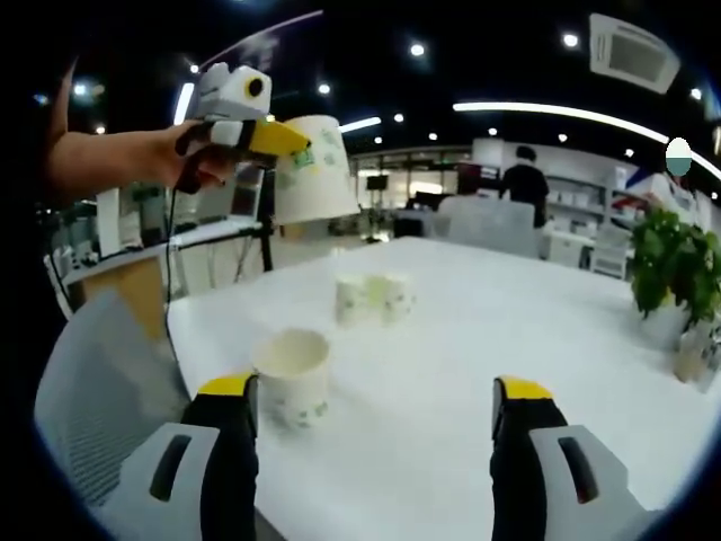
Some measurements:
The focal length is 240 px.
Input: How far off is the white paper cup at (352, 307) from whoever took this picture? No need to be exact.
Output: It's roughly 39 cm from the lens.
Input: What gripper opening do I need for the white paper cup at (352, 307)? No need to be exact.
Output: Around 5 cm, I'd say.
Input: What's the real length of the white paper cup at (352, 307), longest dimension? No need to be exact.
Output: Around 8 cm, longest side.
